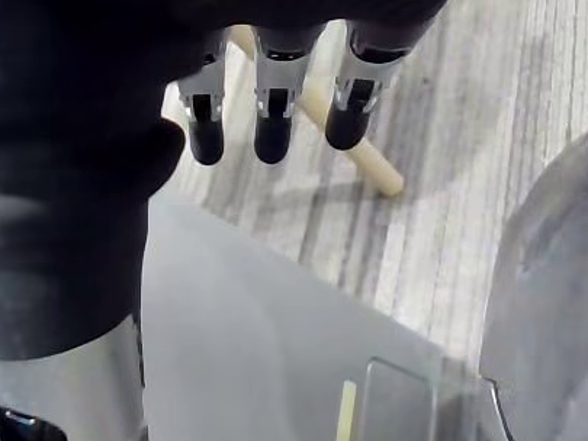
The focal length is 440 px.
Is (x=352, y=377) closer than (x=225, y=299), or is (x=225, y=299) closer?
(x=225, y=299)

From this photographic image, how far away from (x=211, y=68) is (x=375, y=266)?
1.188ft

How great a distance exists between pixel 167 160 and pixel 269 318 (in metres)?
0.156

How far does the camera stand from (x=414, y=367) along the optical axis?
1.041ft

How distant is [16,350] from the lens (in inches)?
2.03

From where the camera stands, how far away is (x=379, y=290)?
45.4cm

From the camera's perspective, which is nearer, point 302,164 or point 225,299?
point 225,299

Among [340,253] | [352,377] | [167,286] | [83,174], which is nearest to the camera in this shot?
[83,174]

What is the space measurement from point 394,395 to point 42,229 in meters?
0.281

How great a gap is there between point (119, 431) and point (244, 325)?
12.9 centimetres

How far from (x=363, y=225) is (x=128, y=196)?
1.505ft

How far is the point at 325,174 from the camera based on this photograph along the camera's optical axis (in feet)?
1.896

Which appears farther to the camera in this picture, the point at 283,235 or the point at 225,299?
the point at 283,235

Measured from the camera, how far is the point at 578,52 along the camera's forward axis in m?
0.452

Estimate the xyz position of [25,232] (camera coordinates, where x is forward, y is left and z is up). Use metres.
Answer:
(0.046, 0.031, -0.001)

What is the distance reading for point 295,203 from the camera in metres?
0.591

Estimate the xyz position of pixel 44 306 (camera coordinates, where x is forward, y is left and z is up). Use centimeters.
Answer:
(5.1, 3.1, -1.1)

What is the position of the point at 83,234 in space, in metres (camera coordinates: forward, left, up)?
(0.051, 0.026, -0.002)

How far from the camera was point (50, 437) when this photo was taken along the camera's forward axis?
58 millimetres

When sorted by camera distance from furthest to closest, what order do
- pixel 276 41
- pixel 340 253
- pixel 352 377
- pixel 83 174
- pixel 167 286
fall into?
pixel 340 253 > pixel 352 377 > pixel 167 286 > pixel 276 41 > pixel 83 174

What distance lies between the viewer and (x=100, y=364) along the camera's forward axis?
59 mm

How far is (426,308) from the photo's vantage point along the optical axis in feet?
1.377
